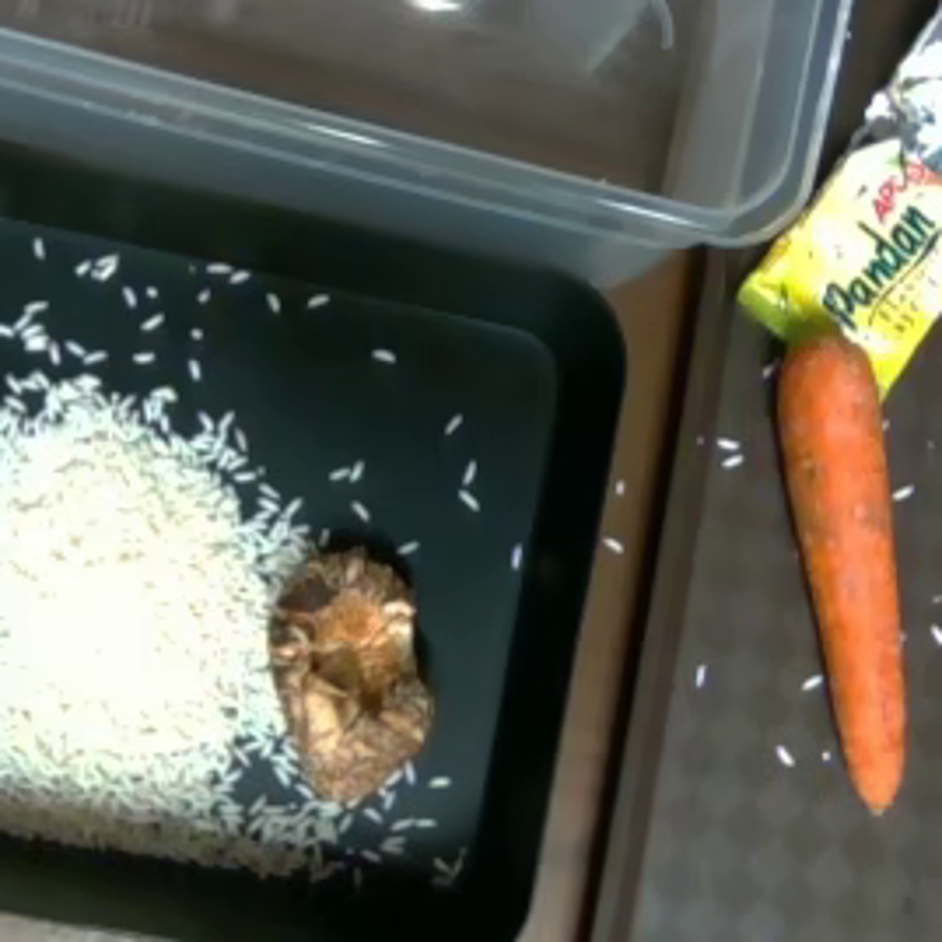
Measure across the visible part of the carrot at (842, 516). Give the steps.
Physical span ≈ 13.4 cm
Edges: (817, 339), (884, 807)
Span in pixels = √((884 - 817)² + (807 - 339)²) = 473 px
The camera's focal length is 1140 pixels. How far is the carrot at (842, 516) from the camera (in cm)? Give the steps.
Distance = focal length × physical span / span in pixels = 1140 × 13.4 / 473 = 32.3 cm
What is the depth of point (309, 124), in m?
0.247
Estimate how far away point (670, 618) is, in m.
0.333
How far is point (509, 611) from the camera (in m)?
0.330
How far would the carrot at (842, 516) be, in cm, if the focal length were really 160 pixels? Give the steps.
Distance = focal length × physical span / span in pixels = 160 × 13.4 / 473 = 4.5 cm
